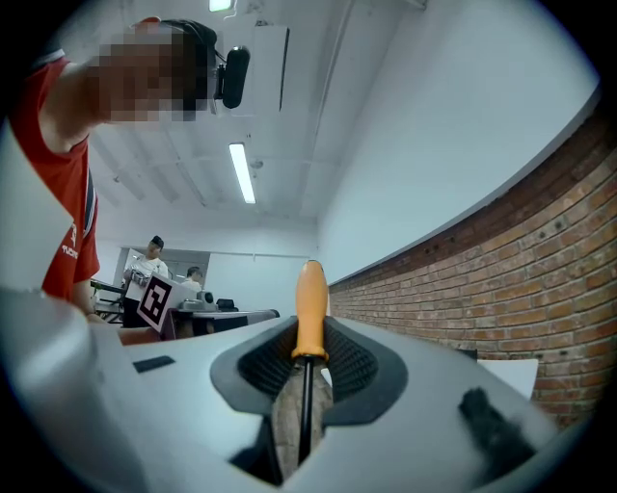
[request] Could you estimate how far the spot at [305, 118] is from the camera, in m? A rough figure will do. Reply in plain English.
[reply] The camera is separated from the spot at [305, 118] by 1.62m.
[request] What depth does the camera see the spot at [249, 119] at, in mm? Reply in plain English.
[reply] In this image, the depth of the spot at [249, 119] is roughly 1583mm.
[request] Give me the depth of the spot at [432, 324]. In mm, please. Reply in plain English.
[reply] The distance from the camera to the spot at [432, 324] is 705mm.
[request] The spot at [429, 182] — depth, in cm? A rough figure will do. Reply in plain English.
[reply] The z-distance from the camera to the spot at [429, 182] is 67cm.
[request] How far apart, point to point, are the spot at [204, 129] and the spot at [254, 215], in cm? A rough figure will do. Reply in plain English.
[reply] The Euclidean distance from the spot at [204, 129] to the spot at [254, 215] measures 218cm.
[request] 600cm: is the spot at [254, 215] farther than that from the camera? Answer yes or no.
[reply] No
